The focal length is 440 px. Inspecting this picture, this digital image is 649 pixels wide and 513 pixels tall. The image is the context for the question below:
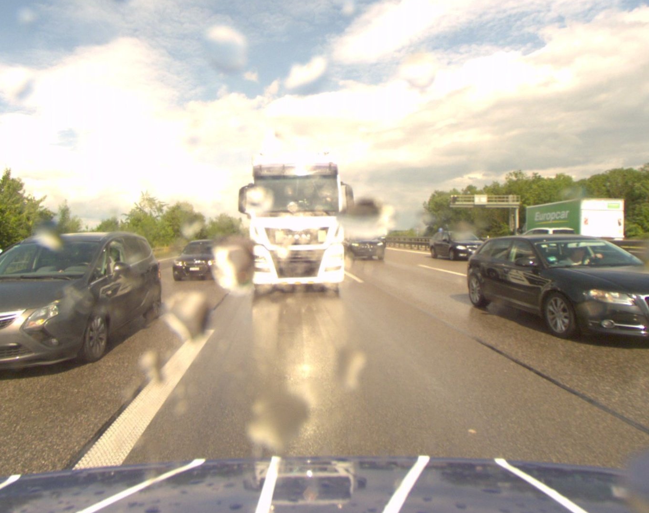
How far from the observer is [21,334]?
4.25 m

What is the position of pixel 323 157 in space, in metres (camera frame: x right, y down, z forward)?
(-0.11, -2.64, 11.56)

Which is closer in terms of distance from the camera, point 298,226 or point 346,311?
point 346,311

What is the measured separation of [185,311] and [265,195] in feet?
13.4

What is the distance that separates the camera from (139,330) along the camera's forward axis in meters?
7.52

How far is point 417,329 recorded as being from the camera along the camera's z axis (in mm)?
7540

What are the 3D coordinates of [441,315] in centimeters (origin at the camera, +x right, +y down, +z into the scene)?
(216, 112, 868)

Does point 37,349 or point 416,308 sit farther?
point 416,308

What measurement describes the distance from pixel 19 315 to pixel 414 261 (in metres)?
20.1

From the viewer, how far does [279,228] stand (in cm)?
1141

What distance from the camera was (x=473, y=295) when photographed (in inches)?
344

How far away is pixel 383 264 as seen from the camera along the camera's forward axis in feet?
70.2

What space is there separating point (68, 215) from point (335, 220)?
89.8ft

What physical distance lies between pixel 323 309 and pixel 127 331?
4.17 m

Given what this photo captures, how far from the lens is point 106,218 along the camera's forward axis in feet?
127

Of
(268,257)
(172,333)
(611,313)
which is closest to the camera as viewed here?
(611,313)

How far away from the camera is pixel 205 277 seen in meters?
14.6

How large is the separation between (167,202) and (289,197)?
55.2 m

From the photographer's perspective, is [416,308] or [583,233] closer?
[416,308]

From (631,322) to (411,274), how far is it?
402 inches

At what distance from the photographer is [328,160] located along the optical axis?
1333 cm

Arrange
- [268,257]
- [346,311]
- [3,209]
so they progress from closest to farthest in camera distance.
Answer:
[346,311] < [268,257] < [3,209]

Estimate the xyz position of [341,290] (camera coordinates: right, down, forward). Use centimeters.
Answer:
(39, 95, 1234)
